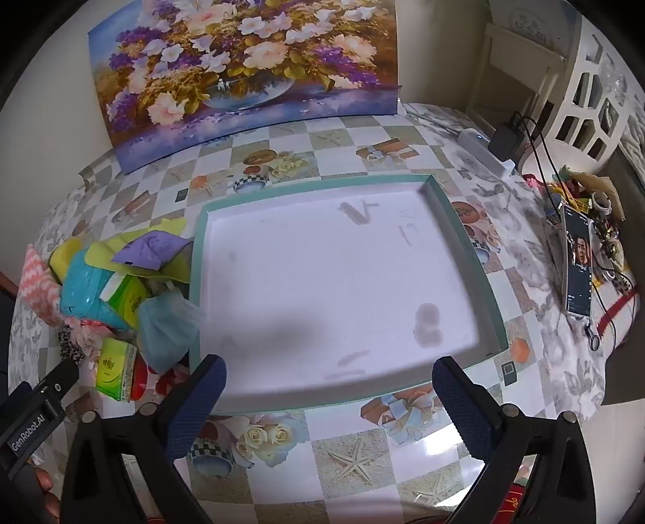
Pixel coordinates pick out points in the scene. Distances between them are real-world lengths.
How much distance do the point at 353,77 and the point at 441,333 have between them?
1.459ft

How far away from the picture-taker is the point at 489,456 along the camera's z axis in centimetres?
4.9

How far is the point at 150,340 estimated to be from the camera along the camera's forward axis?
0.181 meters

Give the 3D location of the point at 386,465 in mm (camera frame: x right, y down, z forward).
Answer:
(54, 163, 174)

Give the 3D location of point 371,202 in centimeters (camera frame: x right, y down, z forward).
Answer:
(5.5, -10.1, 29.2)

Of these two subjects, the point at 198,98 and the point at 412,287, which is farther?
the point at 198,98

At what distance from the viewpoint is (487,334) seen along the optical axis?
212mm

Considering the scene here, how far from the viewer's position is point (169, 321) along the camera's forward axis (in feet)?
0.602

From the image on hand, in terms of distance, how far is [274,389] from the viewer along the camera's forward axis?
20.6cm

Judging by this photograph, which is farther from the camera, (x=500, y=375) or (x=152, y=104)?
(x=152, y=104)

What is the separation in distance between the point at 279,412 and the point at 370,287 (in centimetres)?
14.6

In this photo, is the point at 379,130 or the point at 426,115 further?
the point at 426,115

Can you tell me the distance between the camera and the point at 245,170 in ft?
1.079

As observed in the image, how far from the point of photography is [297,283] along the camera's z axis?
24.8 centimetres

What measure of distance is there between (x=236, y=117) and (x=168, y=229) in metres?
0.249

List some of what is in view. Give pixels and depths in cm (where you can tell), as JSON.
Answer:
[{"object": "charger", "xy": [506, 141], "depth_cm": 27.7}, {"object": "flower painting", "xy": [242, 69]}, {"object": "phone", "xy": [579, 262]}, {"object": "white chair", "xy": [593, 105]}, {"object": "mask", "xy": [165, 331], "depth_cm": 18.1}]

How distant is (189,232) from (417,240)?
28.5 cm

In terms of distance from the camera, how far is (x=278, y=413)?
197mm
